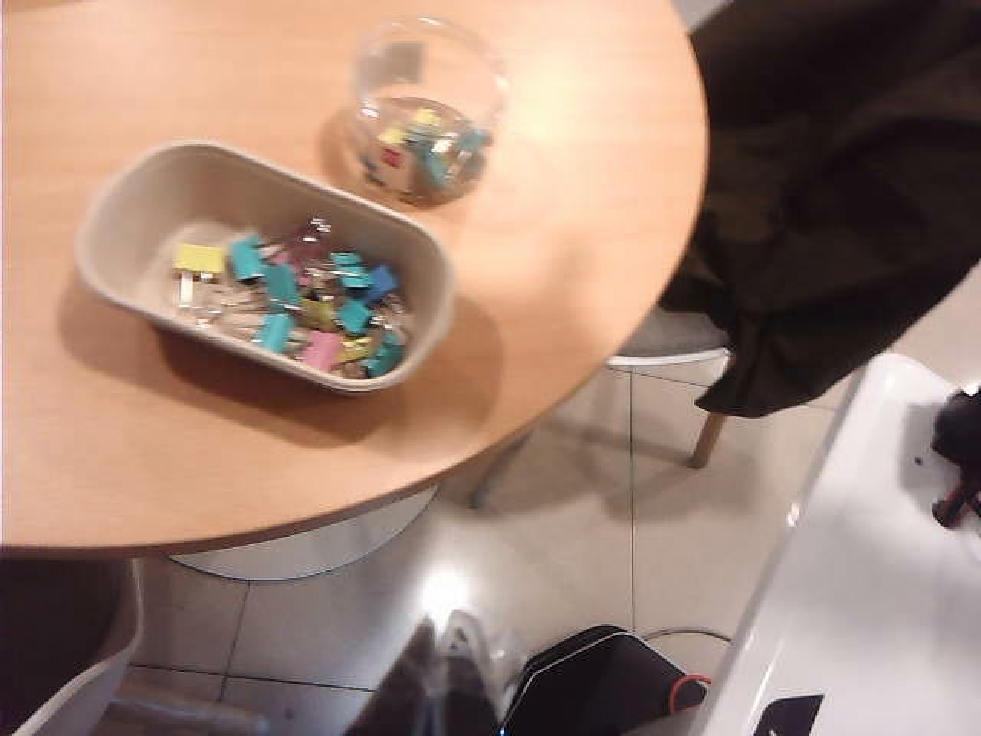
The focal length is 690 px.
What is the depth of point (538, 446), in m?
1.217
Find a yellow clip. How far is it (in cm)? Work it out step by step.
Position in the image: (200, 259)
Endpoints: (176, 256), (224, 263)
Size in pixels = sqrt((224 - 176)**2 + (263 - 256)**2) = 49 px
Real size ~ 2.6 cm
Depth = focal length * real size / size in pixels = 690 * 2.6 / 49 = 36.6 cm
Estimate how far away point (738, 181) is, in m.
0.799
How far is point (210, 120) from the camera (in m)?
0.460
